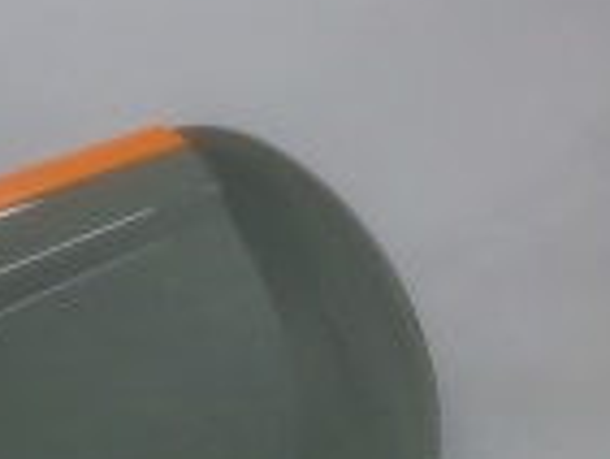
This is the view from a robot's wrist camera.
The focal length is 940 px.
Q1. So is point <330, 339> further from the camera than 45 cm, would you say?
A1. No.

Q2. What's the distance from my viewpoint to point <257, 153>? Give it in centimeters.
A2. 23.8 cm.

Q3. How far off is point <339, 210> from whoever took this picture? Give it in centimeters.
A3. 21.5 cm.

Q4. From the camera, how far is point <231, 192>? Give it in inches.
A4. 9.5 in.

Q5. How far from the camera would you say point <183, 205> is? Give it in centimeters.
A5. 24.3 cm.

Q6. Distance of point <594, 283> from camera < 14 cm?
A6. No.

